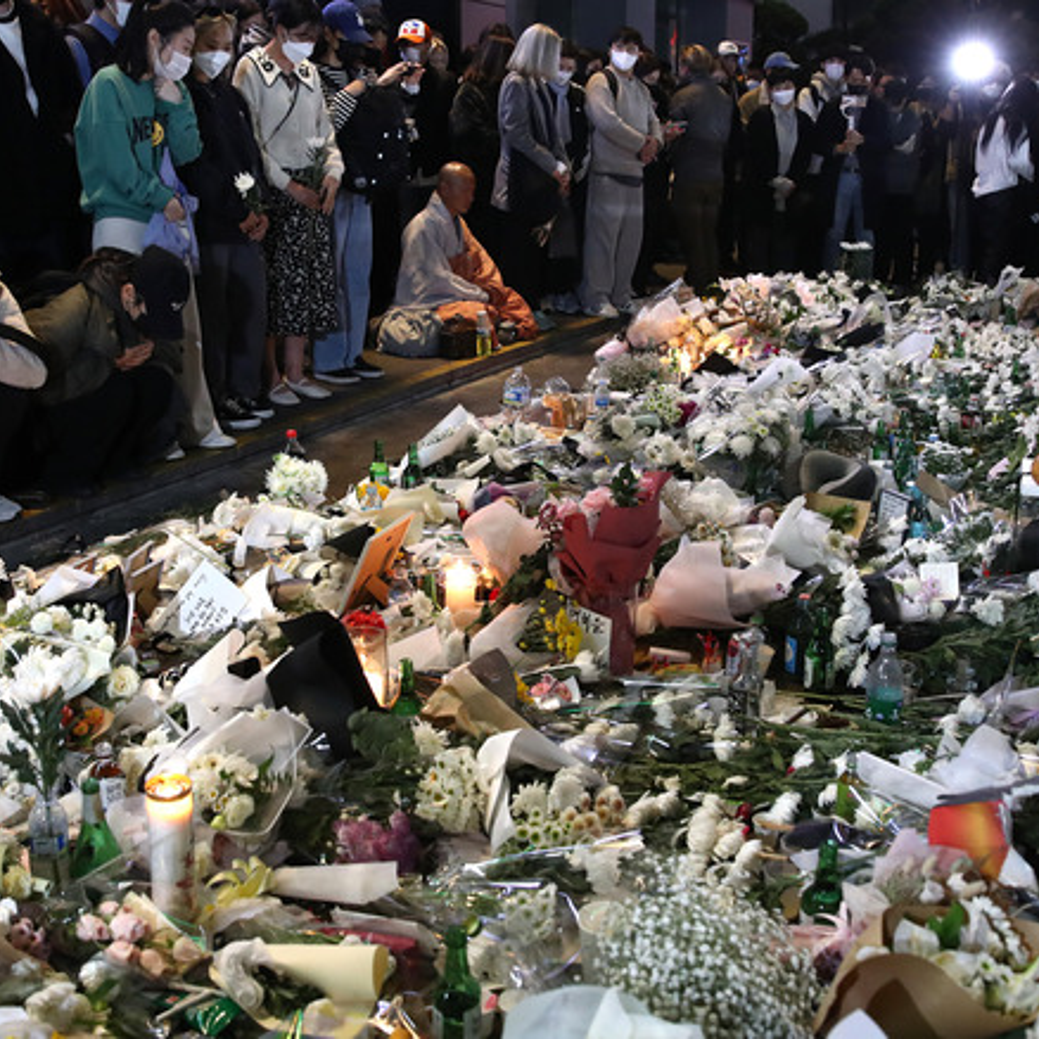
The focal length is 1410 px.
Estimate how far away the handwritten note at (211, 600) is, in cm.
374.6
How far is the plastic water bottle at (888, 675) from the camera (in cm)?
313.5
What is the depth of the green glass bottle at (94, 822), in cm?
252.0
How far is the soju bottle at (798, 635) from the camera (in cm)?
343.0
